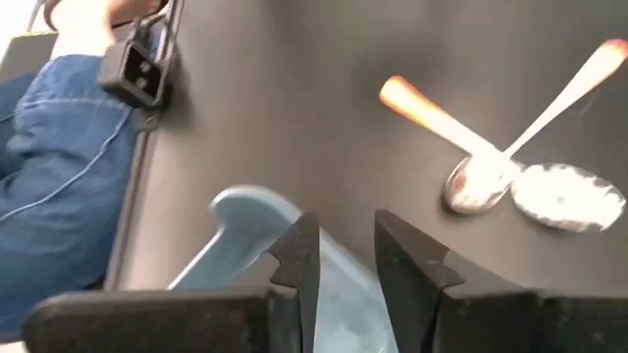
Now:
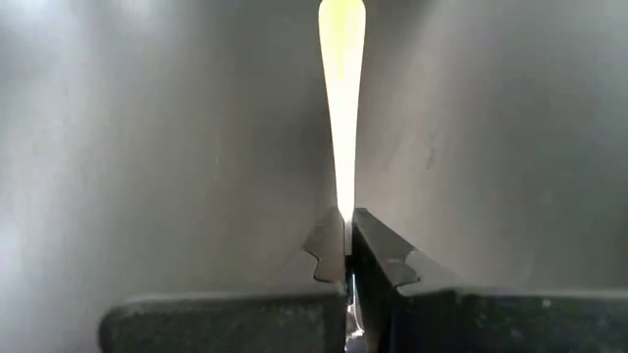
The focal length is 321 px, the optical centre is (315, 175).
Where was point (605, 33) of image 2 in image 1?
out of view
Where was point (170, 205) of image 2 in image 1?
[357, 104]
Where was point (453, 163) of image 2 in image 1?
[532, 25]
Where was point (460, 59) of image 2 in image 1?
out of view
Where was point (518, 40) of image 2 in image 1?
out of view
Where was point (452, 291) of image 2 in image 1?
on the gripper
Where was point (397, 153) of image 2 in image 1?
[490, 32]
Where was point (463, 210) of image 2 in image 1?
[549, 50]
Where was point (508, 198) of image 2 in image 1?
[581, 33]
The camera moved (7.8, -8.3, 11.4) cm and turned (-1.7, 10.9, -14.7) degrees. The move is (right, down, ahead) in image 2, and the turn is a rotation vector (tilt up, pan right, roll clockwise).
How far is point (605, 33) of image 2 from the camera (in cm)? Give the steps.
Match in image 1: out of view, so can't triangulate
Estimated depth ≈ 21.1 cm
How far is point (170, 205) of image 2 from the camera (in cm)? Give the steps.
Match in image 1: (357, 104)
Lens distortion: small
Without the rotation = (357, 104) rotated by (1.7, -10.9, 14.7) degrees = (314, 100)
Shift in x = 314 − 170 = 144 px
Pixels from centre = 314 − 315 = -1 px
Depth = (focal length × move right − pixels from centre × move ahead) ÷ shift = (321 × 7.8 − (-1) × 11.4) ÷ 144 = (2503.8 − (-11.4)) ÷ 144 = 2515.2 ÷ 144 = 17.5 cm
